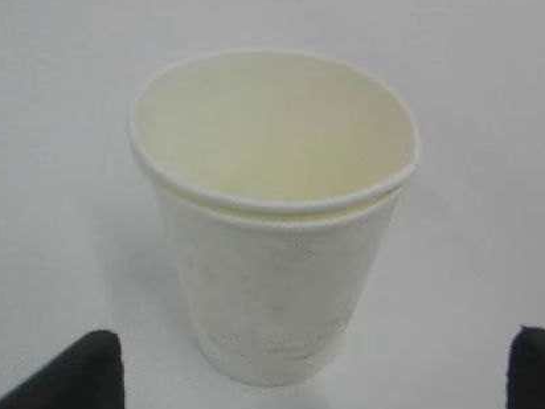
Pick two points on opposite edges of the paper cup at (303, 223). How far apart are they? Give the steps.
True span ≈ 9.3 cm
Opposite edges: (246, 50), (340, 335)
Span in the image = √((340 − 246)² + (335 − 50)²) = 300 px
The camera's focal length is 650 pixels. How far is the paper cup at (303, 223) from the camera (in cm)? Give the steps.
Distance from the camera = focal length × true span ÷ span in the image = 650 × 9.3 ÷ 300 = 20.2 cm
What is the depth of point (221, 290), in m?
0.177
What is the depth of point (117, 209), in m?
0.269
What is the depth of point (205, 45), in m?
0.367
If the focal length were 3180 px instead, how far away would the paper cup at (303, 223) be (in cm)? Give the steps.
Distance from the camera = focal length × true span ÷ span in the image = 3180 × 9.3 ÷ 300 = 98.6 cm
